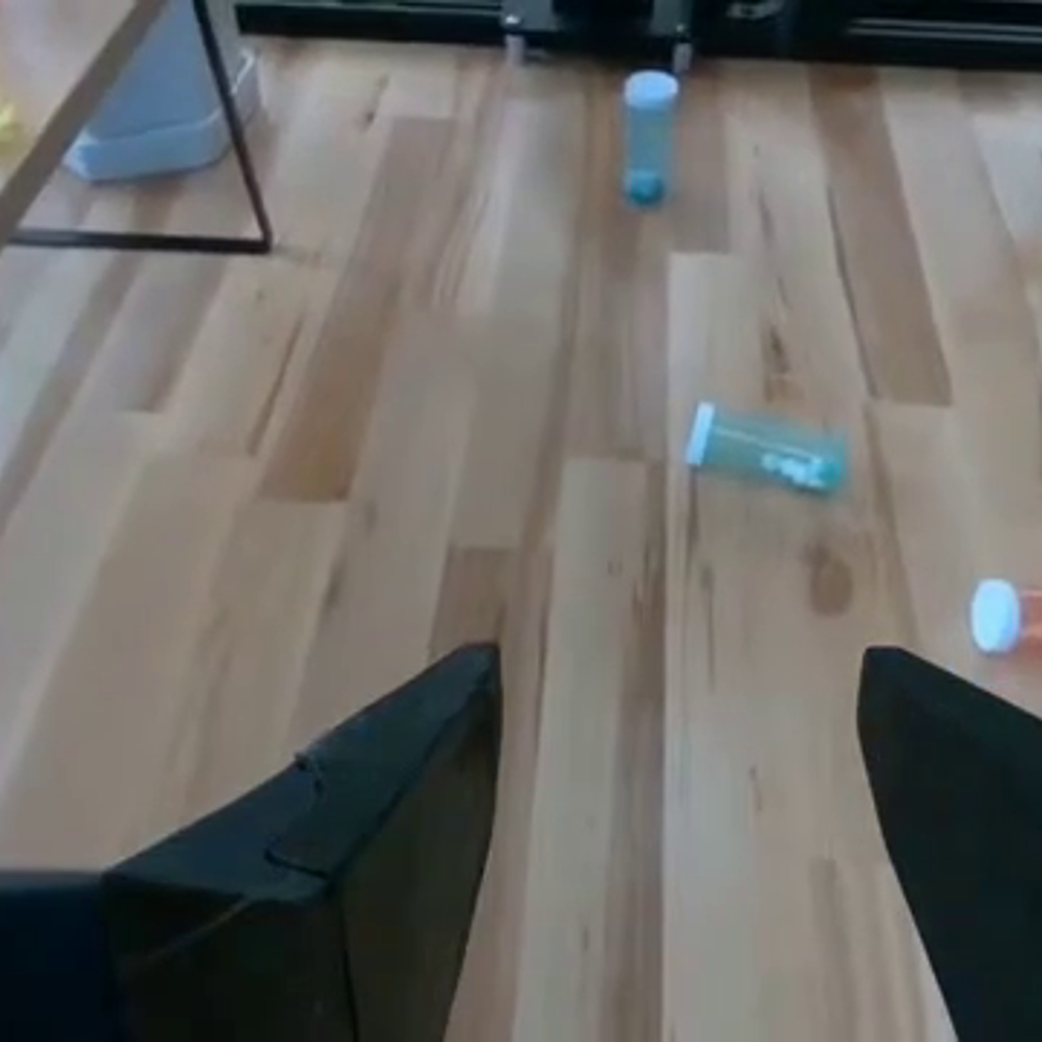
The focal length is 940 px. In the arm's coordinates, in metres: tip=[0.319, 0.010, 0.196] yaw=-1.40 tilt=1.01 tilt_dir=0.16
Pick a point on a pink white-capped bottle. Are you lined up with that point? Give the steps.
Pink white-capped bottle: pixel (1023, 620)
Spot straight below the gripper: (636, 1034)
Error right in the image ≈ 0.144 m
Error up in the image ≈ 0.133 m
Image right, in the arm's axes = (cos(yaw), sin(yaw)) = (cos(-1.40), sin(-1.40)) = (0.170, -0.985)
Image up, in the arm's axes = (-sin(yaw), cos(yaw)) = (0.985, 0.170)
Move = error right × image right + error up × image up = 0.144 × (0.170, -0.985) + 0.133 × (0.985, 0.170) = (0.155, -0.119) m
Goal = tip + move = (0.319, 0.010) + (0.155, -0.119) = (0.474, -0.109) m
Distance to move = √(0.155² + (-0.119)²) = 0.195 m
Lined up (within 0.02 m)? 0.195 ≥ 0.02, so no
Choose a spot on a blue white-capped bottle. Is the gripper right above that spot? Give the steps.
Blue white-capped bottle: pixel (649, 96)
Spot straight below the gripper: (636, 1034)
Error right in the image ≈ 0.010 m
Error up in the image ≈ 0.407 m
Image right, in the arm's axes = (cos(yaw), sin(yaw)) = (cos(-1.40), sin(-1.40)) = (0.170, -0.985)
Image up, in the arm's axes = (-sin(yaw), cos(yaw)) = (0.985, 0.170)
Move = error right × image right + error up × image up = 0.010 × (0.170, -0.985) + 0.407 × (0.985, 0.170) = (0.403, 0.059) m
Goal = tip + move = (0.319, 0.010) + (0.403, 0.059) = (0.722, 0.069) m
Distance to move = √(0.403² + 0.059²) = 0.407 m
Lined up (within 0.02 m)? 0.407 ≥ 0.02, so no
